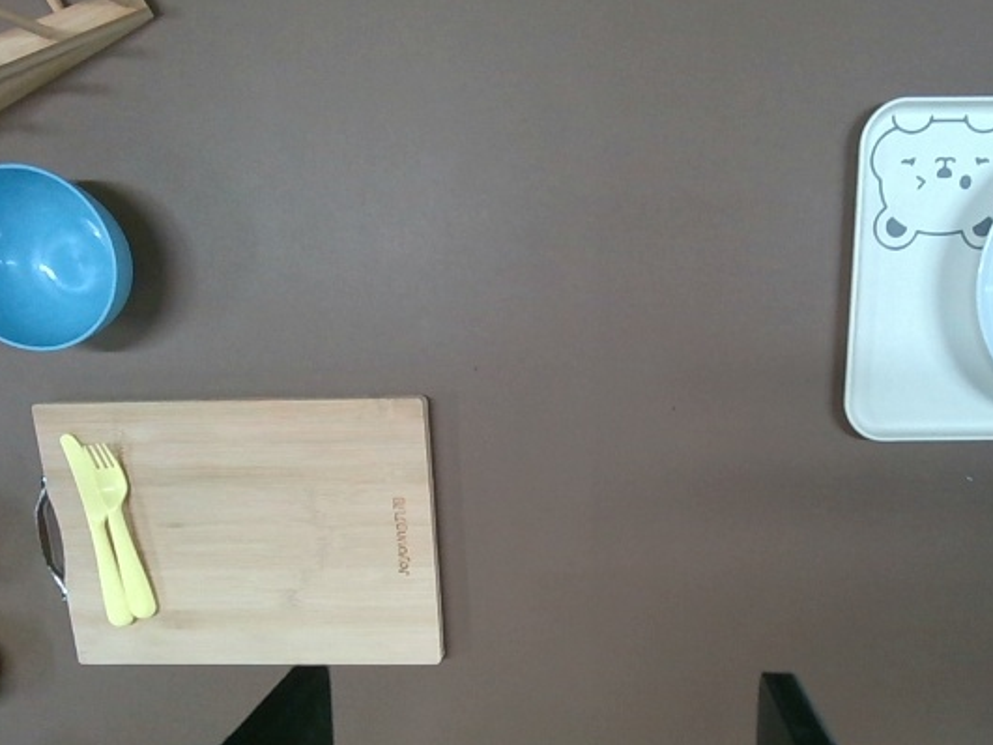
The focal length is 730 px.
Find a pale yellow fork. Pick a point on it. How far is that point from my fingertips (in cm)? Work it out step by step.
Where the fingertips would meet: at (545, 712), depth ≈ 16.4 cm
Pale yellow fork: at (109, 476), depth ≈ 60.3 cm
Ahead = object depth − fingertip depth = 60.3 − 16.4 = 43.9 cm
Right of the fingertips ≈ -39.4 cm
Down from the fingertips ≈ -3.1 cm
Straight-line distance = √(ahead² + right² + down²) = √(43.9² + (-39.4)² + (-3.1)²) = 59.1 cm
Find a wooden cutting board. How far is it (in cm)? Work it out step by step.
Location: (283, 513)
Opposite edges: (62, 536), (434, 530)
Size in pixels = √((434 − 62)² + (536 − 530)²) = 372 px
Real size ≈ 32.5 cm
Distance = focal length × real size ÷ size in pixels = 730 × 32.5 ÷ 372 = 63.8 cm
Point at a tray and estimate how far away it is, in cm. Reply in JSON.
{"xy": [924, 379], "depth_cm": 59.4}
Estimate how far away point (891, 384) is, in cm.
59.5
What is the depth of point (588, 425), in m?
0.609
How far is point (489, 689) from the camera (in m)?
0.661
